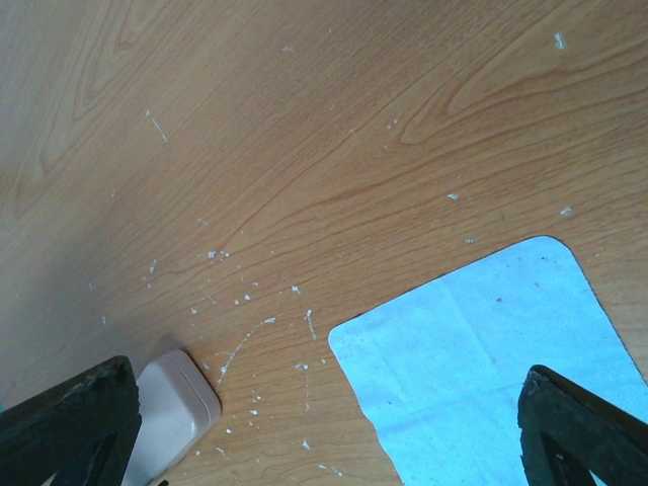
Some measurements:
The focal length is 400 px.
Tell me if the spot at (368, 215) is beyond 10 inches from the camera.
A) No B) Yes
A)
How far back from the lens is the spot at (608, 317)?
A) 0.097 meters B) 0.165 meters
B)
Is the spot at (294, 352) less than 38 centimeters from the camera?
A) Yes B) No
A)
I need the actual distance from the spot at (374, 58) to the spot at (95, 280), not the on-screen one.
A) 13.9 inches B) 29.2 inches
A)
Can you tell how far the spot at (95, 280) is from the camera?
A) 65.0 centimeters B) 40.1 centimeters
B)
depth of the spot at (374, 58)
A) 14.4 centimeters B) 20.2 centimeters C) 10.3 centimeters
B)
